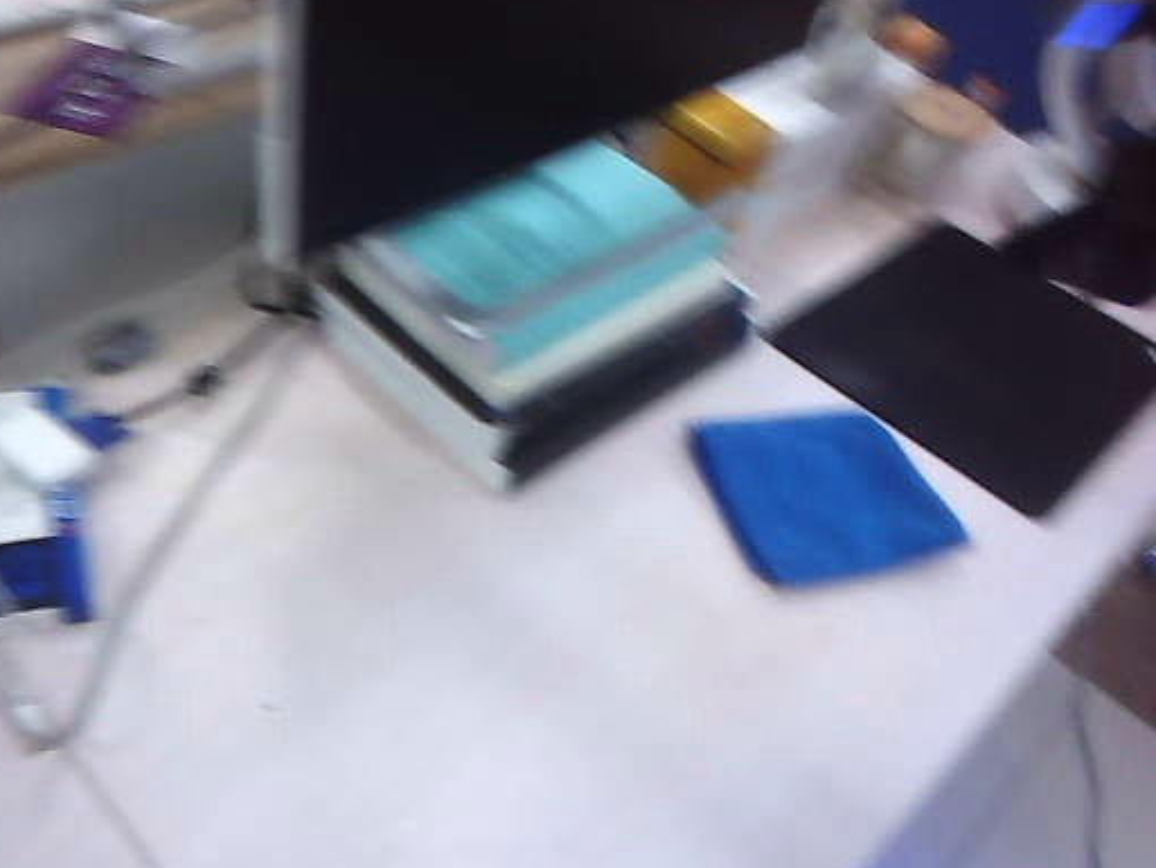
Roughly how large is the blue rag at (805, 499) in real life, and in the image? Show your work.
Real size: about 16.5 cm
Edge pixels: (719, 506), (932, 491)
Size in pixels = sqrt((932 - 719)^2 + (506 - 491)^2) = 214 px
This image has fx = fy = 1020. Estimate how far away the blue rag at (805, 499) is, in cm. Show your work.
Depth = focal length * real size / size in pixels = 1020 * 16.5 / 214 = 78.6 cm
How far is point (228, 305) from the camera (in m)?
0.82
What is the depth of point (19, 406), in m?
0.69
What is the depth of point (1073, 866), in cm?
157.1
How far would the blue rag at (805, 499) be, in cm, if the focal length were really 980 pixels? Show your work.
Depth = focal length * real size / size in pixels = 980 * 16.5 / 214 = 75.6 cm
